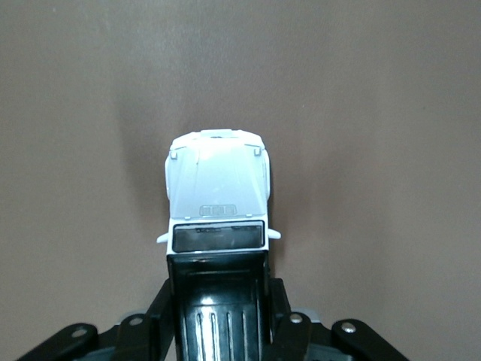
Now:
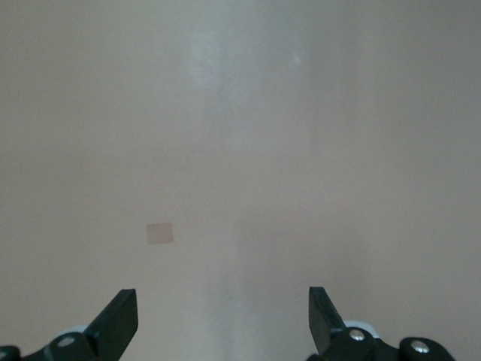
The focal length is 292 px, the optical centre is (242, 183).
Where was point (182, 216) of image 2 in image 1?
out of view
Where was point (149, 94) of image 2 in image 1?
out of view
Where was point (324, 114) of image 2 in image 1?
out of view
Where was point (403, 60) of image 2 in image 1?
out of view
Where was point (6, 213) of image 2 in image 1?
out of view
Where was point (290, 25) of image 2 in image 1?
out of view
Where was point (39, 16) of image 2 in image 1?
out of view
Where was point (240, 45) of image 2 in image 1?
out of view
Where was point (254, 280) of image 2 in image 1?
[105, 270]
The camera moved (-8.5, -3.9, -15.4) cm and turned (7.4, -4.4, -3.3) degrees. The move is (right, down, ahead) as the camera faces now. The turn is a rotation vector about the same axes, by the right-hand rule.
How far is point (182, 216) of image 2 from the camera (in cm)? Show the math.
Same point in image 1: out of view, so can't triangulate
Estimated depth ≈ 32.6 cm
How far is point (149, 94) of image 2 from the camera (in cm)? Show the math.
Same point in image 1: out of view, so can't triangulate
Estimated depth ≈ 32.3 cm
